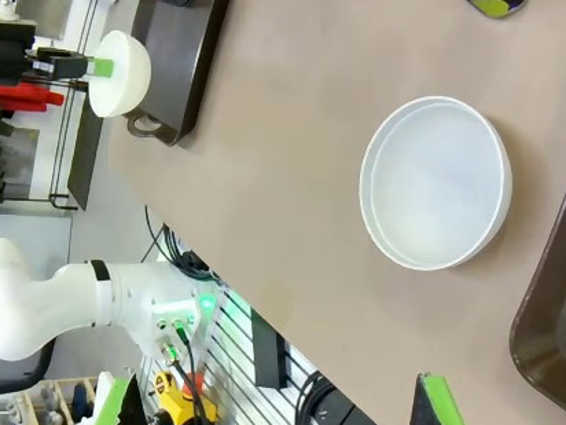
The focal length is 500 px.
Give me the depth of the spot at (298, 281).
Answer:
18.7 inches.
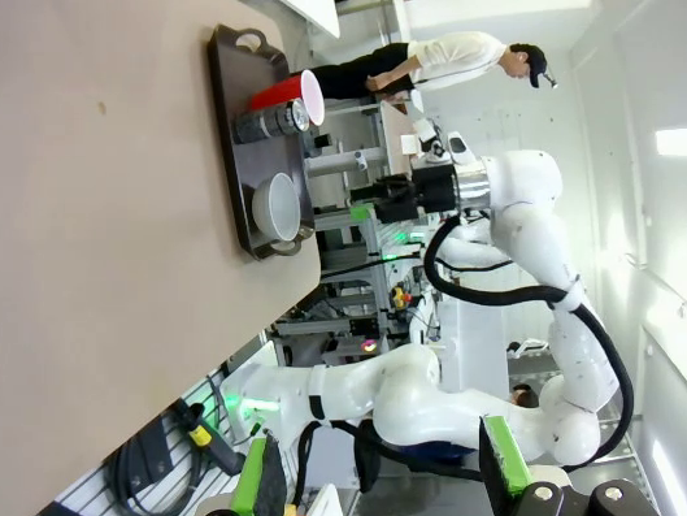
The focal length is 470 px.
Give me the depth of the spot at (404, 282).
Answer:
78.1 inches.
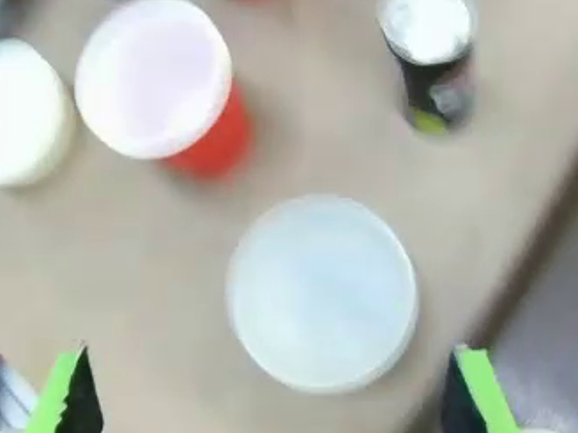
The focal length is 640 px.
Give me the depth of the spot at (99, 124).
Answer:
14.4 inches.
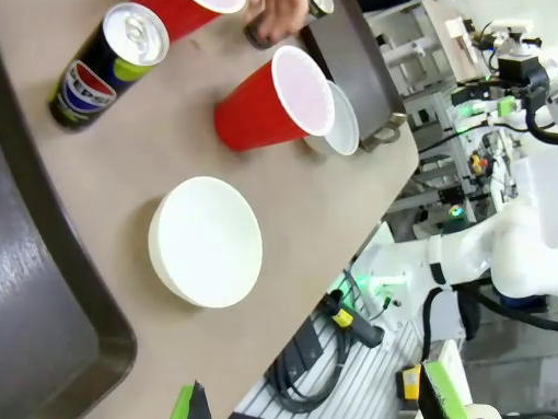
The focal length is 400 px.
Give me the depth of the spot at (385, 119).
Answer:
30.1 inches.
